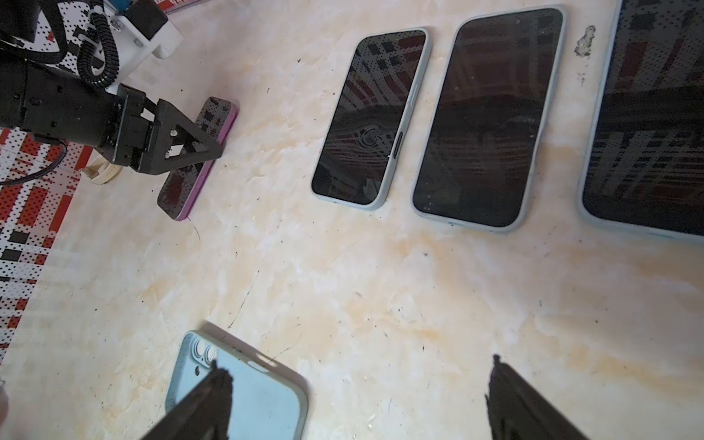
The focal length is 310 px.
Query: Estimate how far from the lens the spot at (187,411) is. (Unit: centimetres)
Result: ~7.5 centimetres
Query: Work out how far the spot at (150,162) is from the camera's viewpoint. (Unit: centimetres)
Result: ~29.5 centimetres
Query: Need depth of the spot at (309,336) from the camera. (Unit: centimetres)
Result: ~24.2 centimetres
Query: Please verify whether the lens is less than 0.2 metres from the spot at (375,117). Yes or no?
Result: no
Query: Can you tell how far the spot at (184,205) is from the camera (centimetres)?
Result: ~36.7 centimetres
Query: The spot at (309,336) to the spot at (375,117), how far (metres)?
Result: ~0.173 metres
